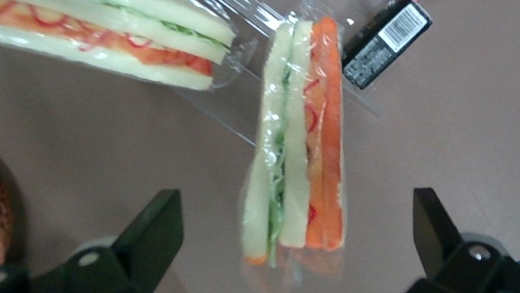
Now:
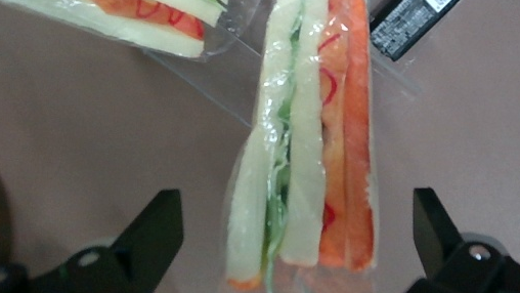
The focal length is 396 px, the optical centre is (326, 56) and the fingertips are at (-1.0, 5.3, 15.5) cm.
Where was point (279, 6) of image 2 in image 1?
[273, 55]
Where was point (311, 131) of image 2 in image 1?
[299, 153]
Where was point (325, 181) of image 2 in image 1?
[309, 189]
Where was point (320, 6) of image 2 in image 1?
[305, 56]
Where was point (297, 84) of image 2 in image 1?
[288, 118]
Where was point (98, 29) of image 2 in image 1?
[135, 74]
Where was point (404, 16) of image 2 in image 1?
[370, 56]
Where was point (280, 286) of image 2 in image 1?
[279, 262]
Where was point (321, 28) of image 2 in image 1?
[305, 74]
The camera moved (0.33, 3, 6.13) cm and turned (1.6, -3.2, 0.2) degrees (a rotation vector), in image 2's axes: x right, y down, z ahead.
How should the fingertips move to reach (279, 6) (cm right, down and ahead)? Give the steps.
Same point in image 1: (273, 55)
Lens distortion: small
Without the rotation = (273, 55) rotated by (-1.6, 3.2, -0.2) degrees = (295, 66)
Shift in y = 66 − 6 = 60 px
Pixels from centre = 66 − 56 = 10 px
Depth = (focal length × move down − pixels from centre × move ahead) ÷ shift = (396 × 3 − 10 × 6.13) ÷ 60 = (1188 − 61.3) ÷ 60 = 1126.7 ÷ 60 = 18.8 cm
Right of the camera = (x − centre x) × depth ÷ focal length = (279 − 326) × 18.8 ÷ 396 = -2.2 cm
Down from the camera = (y − centre y) × depth ÷ focal length = (6 − 56) × 18.8 ÷ 396 = -2.4 cm
Offset = (right, down, depth) − fingertips = (-2.2, -2.4, 18.8) − (-1.0, 5.3, 15.5) = (-1.2, -7.7, 3.3) cm
Would the fingertips close on that exact spot? no
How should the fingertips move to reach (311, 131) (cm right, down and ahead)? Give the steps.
Same point in image 1: (299, 153)
Lens distortion: small
Without the rotation = (299, 153) rotated by (-1.6, 3.2, -0.2) degrees = (321, 165)
Shift in y = 165 − 131 = 34 px
Pixels from centre = 165 − 56 = 109 px
Depth = (focal length × move down − pixels from centre × move ahead) ÷ shift = (396 × 3 − 109 × 6.13) ÷ 34 = (1188 − 668.17) ÷ 34 = 519.83 ÷ 34 = 15.3 cm
Right of the camera = (x − centre x) × depth ÷ focal length = (311 − 326) × 15.3 ÷ 396 = -0.6 cm
Down from the camera = (y − centre y) × depth ÷ focal length = (131 − 56) × 15.3 ÷ 396 = 2.9 cm
Offset = (right, down, depth) − fingertips = (-0.6, 2.9, 15.3) − (-1.0, 5.3, 15.5) = (0.4, -2.4, -0.2) cm
Would the fingertips close on that exact spot? no
